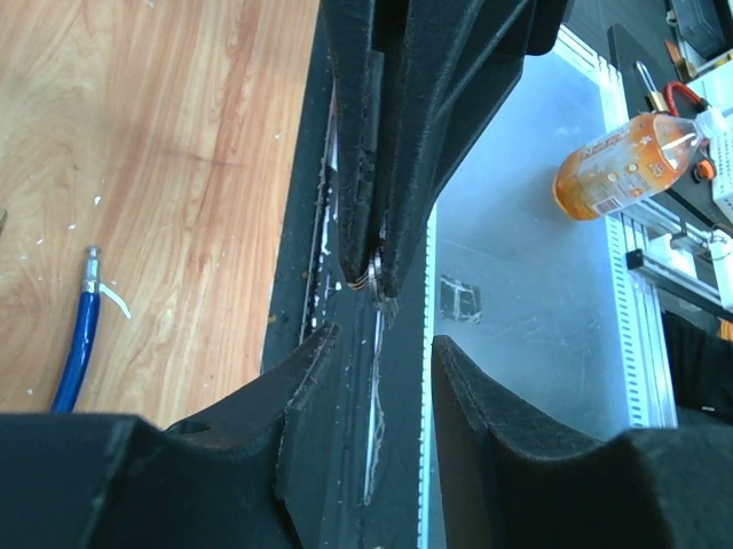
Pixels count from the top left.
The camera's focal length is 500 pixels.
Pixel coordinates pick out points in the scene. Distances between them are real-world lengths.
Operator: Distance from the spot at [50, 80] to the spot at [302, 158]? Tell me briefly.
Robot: I'd say 7.9 inches.
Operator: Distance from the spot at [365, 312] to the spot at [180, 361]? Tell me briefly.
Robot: I'd say 6.5 inches.
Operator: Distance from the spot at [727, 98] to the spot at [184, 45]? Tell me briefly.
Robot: I'd say 144.4 inches.
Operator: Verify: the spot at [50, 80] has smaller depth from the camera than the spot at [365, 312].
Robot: yes
